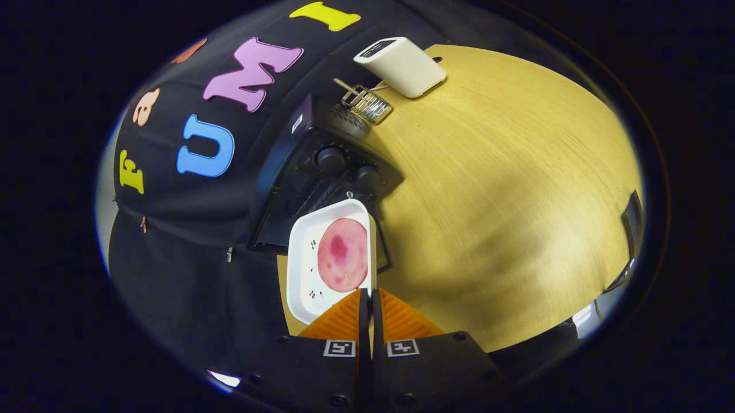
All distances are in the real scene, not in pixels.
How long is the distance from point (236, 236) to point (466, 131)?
115.7 cm

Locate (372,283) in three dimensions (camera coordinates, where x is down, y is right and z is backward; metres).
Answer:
(0.062, 0.000, -0.138)

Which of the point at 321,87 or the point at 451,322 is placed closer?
the point at 451,322

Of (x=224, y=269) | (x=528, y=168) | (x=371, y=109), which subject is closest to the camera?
(x=528, y=168)

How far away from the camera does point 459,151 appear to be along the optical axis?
0.839 ft

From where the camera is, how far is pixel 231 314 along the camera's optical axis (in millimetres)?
617

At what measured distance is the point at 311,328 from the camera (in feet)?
0.27

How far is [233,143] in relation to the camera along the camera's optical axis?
57.2 cm

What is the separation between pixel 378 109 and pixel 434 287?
0.45 metres

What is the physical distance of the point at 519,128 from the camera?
0.591 ft

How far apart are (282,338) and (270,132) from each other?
798mm

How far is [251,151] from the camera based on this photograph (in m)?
0.64

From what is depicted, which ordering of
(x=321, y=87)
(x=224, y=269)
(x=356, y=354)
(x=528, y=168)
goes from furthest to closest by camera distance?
1. (x=224, y=269)
2. (x=321, y=87)
3. (x=528, y=168)
4. (x=356, y=354)

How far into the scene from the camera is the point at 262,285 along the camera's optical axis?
0.80 metres

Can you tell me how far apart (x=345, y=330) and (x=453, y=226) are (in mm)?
211

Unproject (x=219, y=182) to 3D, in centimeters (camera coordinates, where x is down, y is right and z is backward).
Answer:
(-17.4, -72.7, -66.4)

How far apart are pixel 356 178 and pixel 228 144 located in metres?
0.70

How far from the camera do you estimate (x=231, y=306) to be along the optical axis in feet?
2.11

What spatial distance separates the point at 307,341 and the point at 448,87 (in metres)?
0.47

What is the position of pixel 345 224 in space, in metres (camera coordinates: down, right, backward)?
(0.013, -0.029, -0.198)

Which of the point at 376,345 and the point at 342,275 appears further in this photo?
the point at 342,275

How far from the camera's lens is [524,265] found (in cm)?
15.9

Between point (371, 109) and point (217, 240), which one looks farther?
point (217, 240)
